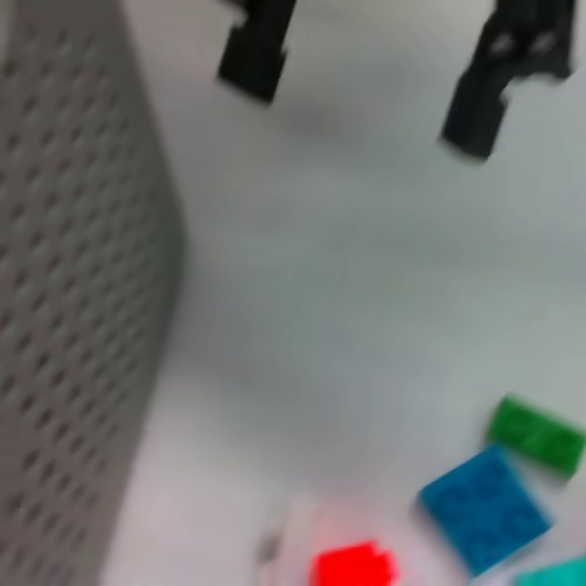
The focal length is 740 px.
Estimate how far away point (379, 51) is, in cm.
34.6
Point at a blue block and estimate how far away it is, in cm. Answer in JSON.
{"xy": [479, 503], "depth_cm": 23.5}
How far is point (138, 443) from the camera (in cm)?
24.3
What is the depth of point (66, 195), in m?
0.173
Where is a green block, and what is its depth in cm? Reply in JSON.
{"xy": [521, 426], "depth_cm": 24.9}
